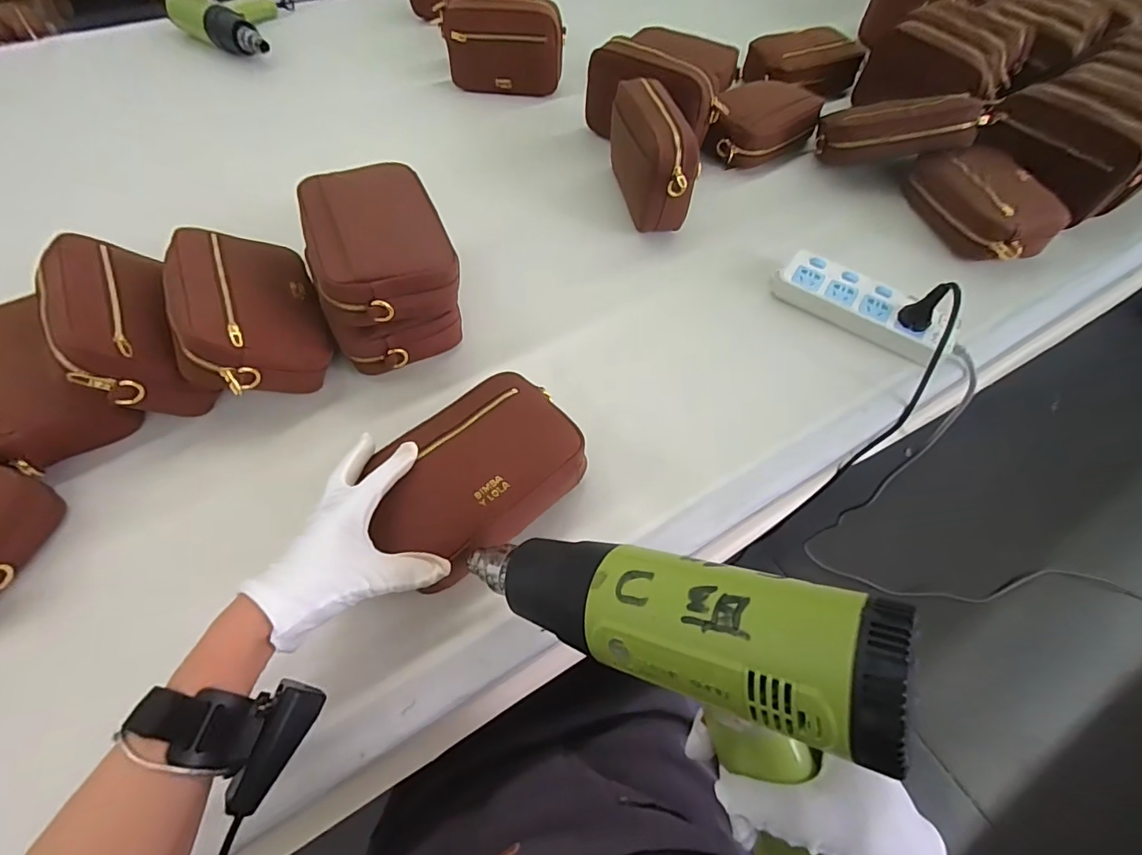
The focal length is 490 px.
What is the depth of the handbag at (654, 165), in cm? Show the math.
Opposite edges: (651, 79), (658, 231)
Actual size ≈ 20.1 cm
Size in the image = √((658 - 651)² + (231 - 79)²) = 152 px
Distance = focal length · actual size / size in the image = 490 · 20.1 / 152 = 64.8 cm
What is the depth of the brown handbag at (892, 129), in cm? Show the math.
Opposite edges: (816, 139), (990, 117)
Actual size ≈ 24.6 cm
Size in the image = √((990 - 816)² + (139 - 117)²) = 175 px
Distance = focal length · actual size / size in the image = 490 · 24.6 / 175 = 68.9 cm
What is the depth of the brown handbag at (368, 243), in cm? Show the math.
Opposite edges: (304, 253), (456, 253)
Actual size ≈ 15.7 cm
Size in the image = 456 - 304 = 152 px
Distance = focal length · actual size / size in the image = 490 · 15.7 / 152 = 50.6 cm
